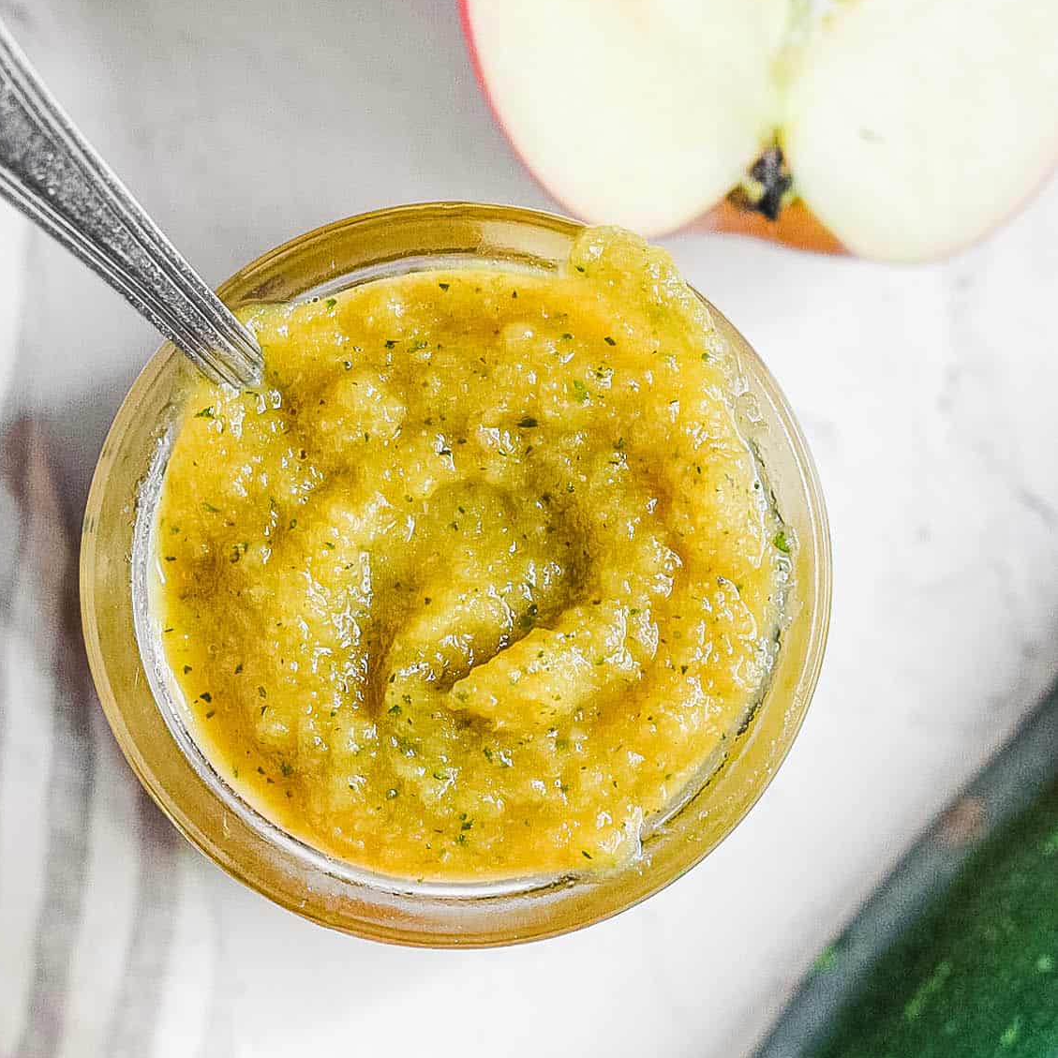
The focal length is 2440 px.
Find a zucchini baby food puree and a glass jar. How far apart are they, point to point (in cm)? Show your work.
Zucchini baby food puree: at (472, 565), depth ≈ 23.3 cm
Glass jar: at (268, 841), depth ≈ 24.5 cm
Difference across the image ≈ 3.5 cm
Depth difference = 24.5 - 23.3 = 1.2 cm
Distance = √(difference across the image² + depth difference²) = √(3.5² + 1.2²) = 3.7 cm
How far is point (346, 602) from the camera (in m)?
0.233
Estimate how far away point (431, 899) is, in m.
0.245
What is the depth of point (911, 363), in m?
0.288
